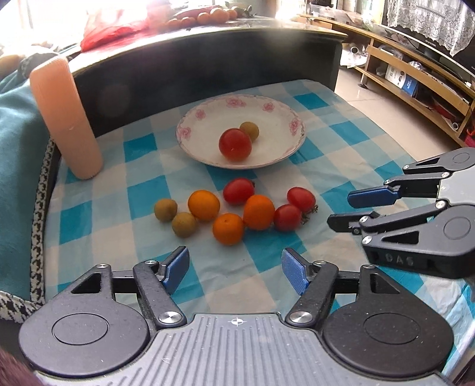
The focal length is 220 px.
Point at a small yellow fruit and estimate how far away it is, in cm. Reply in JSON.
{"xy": [165, 209], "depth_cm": 23.3}
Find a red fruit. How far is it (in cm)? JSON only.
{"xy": [236, 192], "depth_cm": 24.5}
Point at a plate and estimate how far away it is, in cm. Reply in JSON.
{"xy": [200, 129], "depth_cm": 33.2}
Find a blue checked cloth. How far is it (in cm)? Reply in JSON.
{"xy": [101, 219], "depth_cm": 24.5}
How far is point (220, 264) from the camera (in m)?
0.215
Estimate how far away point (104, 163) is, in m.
0.311
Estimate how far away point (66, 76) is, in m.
0.179
